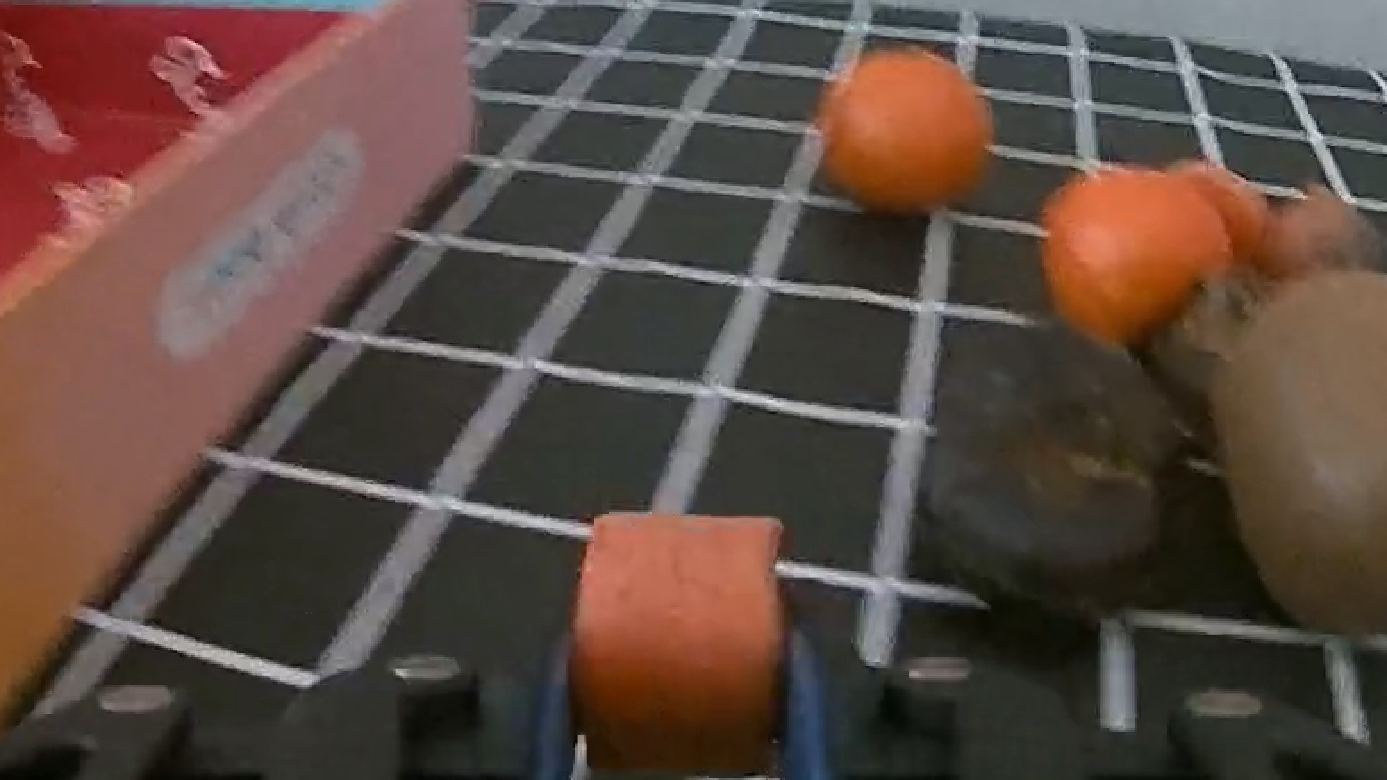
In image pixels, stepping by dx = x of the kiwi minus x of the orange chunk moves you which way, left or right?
right
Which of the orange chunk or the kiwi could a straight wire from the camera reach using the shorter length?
the orange chunk
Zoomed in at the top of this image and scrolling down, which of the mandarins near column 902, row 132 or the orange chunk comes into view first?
the mandarins
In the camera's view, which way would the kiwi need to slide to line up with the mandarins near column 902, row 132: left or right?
left
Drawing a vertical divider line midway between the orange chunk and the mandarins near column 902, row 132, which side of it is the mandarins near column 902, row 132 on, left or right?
right
